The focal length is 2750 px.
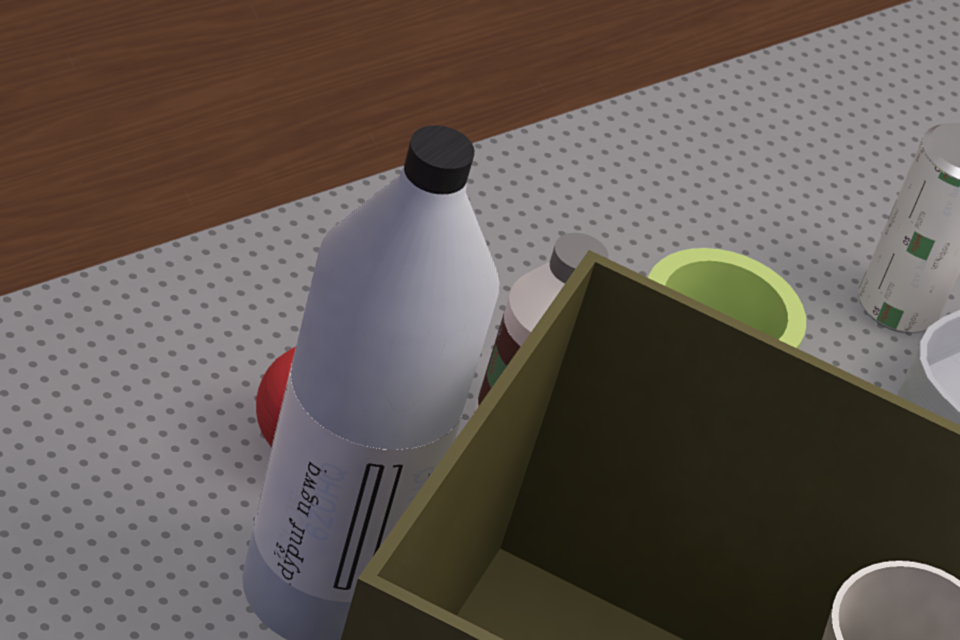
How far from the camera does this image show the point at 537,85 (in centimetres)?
301.0

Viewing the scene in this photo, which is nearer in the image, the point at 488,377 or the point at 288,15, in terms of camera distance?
the point at 488,377

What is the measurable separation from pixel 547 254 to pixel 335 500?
1.249 ft

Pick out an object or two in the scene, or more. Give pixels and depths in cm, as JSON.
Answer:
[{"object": "bottle", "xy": [371, 386], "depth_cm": 129.9}]

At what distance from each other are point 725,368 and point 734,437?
0.043 m

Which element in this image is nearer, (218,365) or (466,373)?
(466,373)

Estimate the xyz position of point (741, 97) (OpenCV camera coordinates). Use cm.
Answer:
(17.6, -15.0, 185.2)

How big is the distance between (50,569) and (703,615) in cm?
34.6

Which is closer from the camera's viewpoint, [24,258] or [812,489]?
[812,489]

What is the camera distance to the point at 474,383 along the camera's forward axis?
5.242ft

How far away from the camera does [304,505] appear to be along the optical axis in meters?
1.366

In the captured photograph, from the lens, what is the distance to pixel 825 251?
175.4 cm

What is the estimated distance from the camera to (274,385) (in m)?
1.488

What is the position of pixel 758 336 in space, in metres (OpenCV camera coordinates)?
(0.136, 0.008, 1.345)

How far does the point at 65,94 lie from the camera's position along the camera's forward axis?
2.830 metres

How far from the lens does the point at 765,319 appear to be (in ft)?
5.435

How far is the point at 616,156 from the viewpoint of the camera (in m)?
1.777

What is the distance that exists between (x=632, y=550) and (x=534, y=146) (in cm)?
38.6
